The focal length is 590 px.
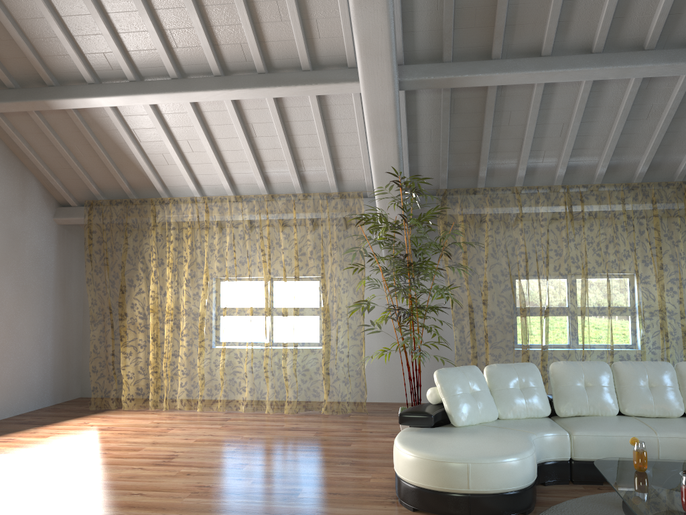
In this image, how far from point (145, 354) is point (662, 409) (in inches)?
558

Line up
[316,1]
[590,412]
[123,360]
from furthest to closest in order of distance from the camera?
[123,360]
[316,1]
[590,412]

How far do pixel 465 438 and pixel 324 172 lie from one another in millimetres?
3806

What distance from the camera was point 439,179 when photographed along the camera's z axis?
6879 mm

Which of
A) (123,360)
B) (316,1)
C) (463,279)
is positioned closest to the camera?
(316,1)

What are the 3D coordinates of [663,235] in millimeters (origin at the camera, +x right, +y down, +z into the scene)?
(6196, -434, 11483)

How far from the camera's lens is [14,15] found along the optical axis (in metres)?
5.23

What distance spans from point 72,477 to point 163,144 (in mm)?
3638

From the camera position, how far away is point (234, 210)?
15394 millimetres

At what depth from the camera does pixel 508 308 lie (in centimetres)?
1204

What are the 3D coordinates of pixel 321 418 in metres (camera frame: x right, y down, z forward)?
(-0.24, 1.78, 6.55)

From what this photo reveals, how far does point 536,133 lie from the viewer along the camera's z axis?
6140 millimetres

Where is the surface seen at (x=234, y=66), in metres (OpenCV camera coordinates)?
(-1.02, -1.80, 5.58)

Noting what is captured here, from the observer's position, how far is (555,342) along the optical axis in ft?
37.5

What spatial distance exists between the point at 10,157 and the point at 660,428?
23.1 ft

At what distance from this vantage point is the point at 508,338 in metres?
12.0

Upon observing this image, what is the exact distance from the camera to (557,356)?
11517 millimetres

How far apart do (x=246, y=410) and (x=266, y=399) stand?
3.93 ft

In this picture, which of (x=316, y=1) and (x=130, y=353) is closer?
(x=316, y=1)

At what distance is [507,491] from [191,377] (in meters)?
13.1

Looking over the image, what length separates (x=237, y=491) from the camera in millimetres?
4072

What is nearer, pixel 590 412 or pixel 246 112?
pixel 590 412
